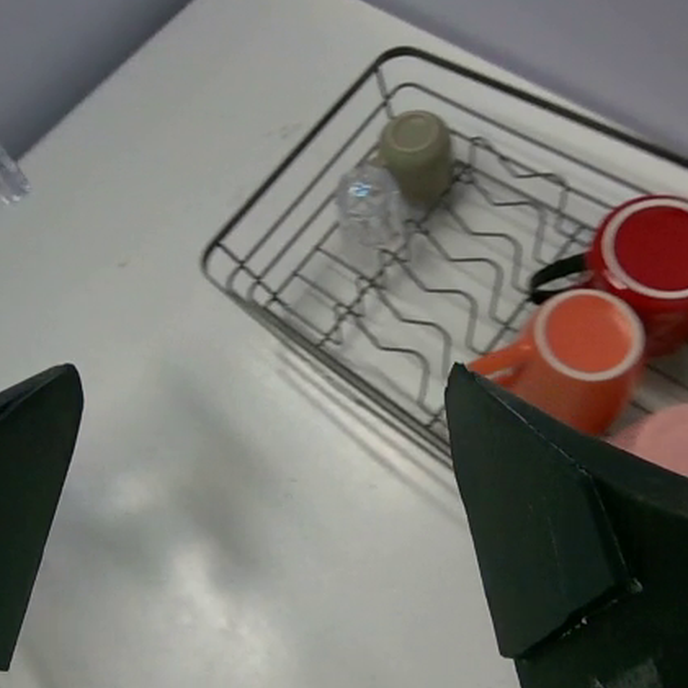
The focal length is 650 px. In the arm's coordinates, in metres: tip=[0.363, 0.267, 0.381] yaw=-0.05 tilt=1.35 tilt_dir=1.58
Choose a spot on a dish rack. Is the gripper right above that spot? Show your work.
Dish rack: at (386, 317)
Where the gripper would land: (413, 546)
Gap right in the picture ≈ -0.007 m
Gap up in the picture ≈ 0.182 m
Picture right, in the arm's axes = (cos(yaw), sin(yaw)) = (cos(-0.05), sin(-0.05)) = (0.999, -0.050)
Picture up, in the arm's axes = (-sin(yaw), cos(yaw)) = (0.050, 0.999)
Move = gap right × picture right + gap up × picture up = -0.007 × (0.999, -0.050) + 0.182 × (0.050, 0.999) = (0.002, 0.182) m
Goal = tip + move = (0.363, 0.267) + (0.002, 0.182) = (0.365, 0.449) m
Length of the move = √(0.002² + 0.182²) = 0.182 m
Lined up (within 0.02 m)? 0.182 ≥ 0.02, so no
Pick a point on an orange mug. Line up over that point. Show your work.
Orange mug: at (574, 358)
Where the gripper would land: (413, 546)
Gap right in the picture ≈ 0.111 m
Gap up in the picture ≈ 0.086 m
Picture right, in the arm's axes = (cos(yaw), sin(yaw)) = (cos(-0.05), sin(-0.05)) = (0.999, -0.050)
Picture up, in the arm's axes = (-sin(yaw), cos(yaw)) = (0.050, 0.999)
Move = gap right × picture right + gap up × picture up = 0.111 × (0.999, -0.050) + 0.086 × (0.050, 0.999) = (0.115, 0.080) m
Goal = tip + move = (0.363, 0.267) + (0.115, 0.080) = (0.478, 0.347) m
Length of the move = √(0.115² + 0.080²) = 0.140 m
Already lined up (within 0.02 m)? 0.140 ≥ 0.02, so no
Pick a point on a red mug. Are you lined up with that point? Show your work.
Red mug: at (661, 252)
Where the gripper would land: (413, 546)
Gap right in the picture ≈ 0.176 m
Gap up in the picture ≈ 0.156 m
Picture right, in the arm's axes = (cos(yaw), sin(yaw)) = (cos(-0.05), sin(-0.05)) = (0.999, -0.050)
Picture up, in the arm's axes = (-sin(yaw), cos(yaw)) = (0.050, 0.999)
Move = gap right × picture right + gap up × picture up = 0.176 × (0.999, -0.050) + 0.156 × (0.050, 0.999) = (0.184, 0.147) m
Goal = tip + move = (0.363, 0.267) + (0.184, 0.147) = (0.547, 0.414) m
Length of the move = √(0.184² + 0.147²) = 0.236 m
Lined up (within 0.02 m)? 0.236 ≥ 0.02, so no
